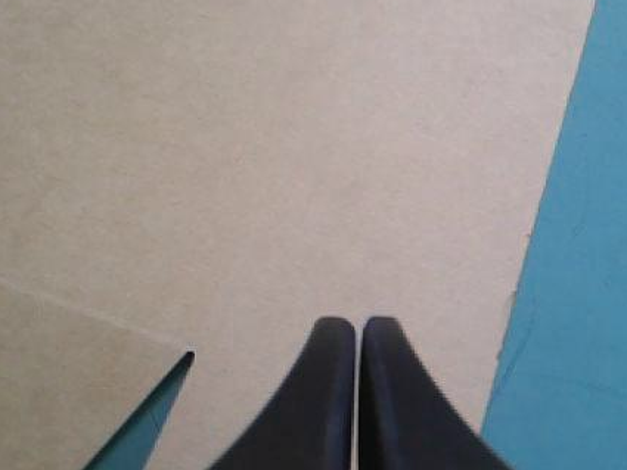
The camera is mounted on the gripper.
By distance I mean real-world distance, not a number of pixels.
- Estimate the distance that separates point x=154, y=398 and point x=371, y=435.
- ~170mm
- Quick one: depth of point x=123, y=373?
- ~257mm
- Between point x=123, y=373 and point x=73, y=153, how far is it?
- ~92mm
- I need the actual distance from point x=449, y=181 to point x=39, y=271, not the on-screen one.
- ~158mm
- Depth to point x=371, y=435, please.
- ~97mm
